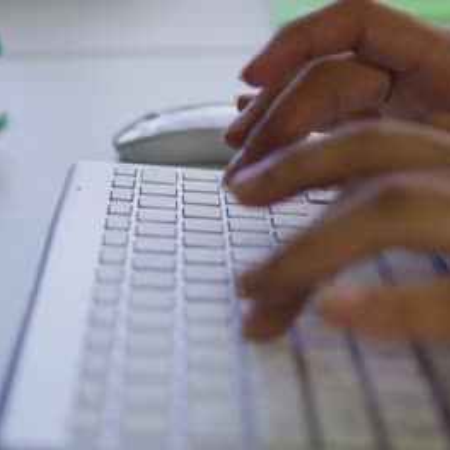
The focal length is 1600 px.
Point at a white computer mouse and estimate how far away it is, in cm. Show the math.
Location: (178, 137)
Edge pixels: (115, 145), (234, 118)
Apparent size = sqrt((234 - 115)^2 + (145 - 118)^2) = 122 px
Physical size: about 8.5 cm
Depth = focal length * physical size / apparent size = 1600 * 8.5 / 122 = 111.5 cm
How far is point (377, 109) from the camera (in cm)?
106.1
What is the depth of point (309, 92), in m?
0.973
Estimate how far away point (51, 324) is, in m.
0.765
